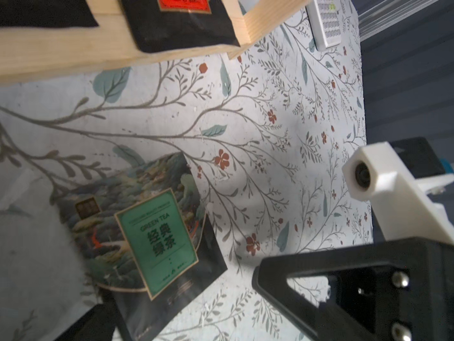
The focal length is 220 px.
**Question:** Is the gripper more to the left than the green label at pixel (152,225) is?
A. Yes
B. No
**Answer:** B

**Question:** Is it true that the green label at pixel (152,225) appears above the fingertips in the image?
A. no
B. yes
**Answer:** B

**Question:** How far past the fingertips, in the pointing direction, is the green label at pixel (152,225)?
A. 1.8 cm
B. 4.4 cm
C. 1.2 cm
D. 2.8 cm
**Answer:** B

